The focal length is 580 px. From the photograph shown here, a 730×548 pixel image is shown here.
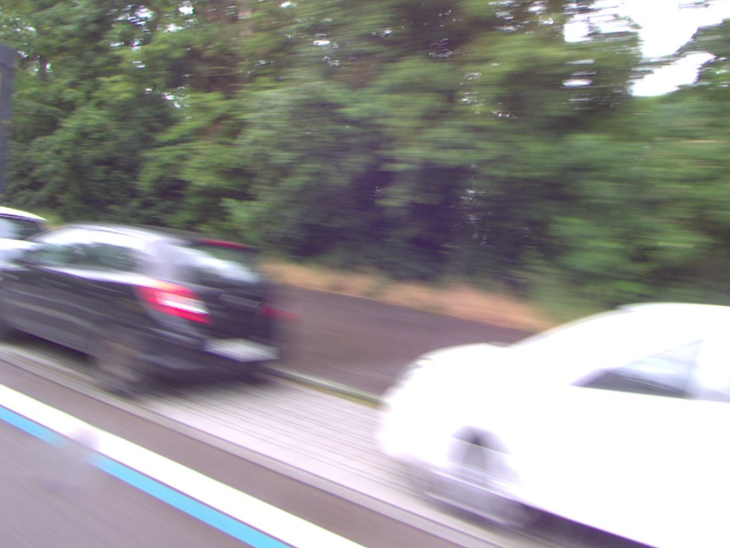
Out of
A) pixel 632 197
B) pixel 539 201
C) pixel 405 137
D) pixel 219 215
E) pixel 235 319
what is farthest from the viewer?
pixel 219 215

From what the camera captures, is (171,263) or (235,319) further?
(235,319)

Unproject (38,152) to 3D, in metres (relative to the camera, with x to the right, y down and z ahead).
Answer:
(-13.11, -4.74, 24.52)

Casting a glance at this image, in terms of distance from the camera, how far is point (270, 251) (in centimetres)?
1576

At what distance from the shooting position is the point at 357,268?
13790mm

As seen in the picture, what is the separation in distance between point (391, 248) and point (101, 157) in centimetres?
1055

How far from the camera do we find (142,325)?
200 inches

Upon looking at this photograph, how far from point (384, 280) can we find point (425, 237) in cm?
132

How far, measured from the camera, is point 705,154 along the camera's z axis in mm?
8811

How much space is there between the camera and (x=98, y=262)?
688 centimetres

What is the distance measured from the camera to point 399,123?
32.8 feet

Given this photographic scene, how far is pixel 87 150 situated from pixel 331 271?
32.0 feet

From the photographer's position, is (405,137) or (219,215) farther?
(219,215)

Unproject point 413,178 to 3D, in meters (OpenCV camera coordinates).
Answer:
(0.90, -1.67, 10.40)

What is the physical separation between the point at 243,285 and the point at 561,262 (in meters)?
7.87

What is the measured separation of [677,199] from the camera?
9.81m

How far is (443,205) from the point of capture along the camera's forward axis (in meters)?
12.2

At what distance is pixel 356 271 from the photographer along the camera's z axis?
45.4 ft

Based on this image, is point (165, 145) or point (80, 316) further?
point (165, 145)

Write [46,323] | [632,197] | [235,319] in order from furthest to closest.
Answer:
[632,197] → [46,323] → [235,319]

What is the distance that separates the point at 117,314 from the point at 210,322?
777mm

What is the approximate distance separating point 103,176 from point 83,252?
1412 centimetres

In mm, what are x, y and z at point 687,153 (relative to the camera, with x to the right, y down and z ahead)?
(5422, -1955, 9258)
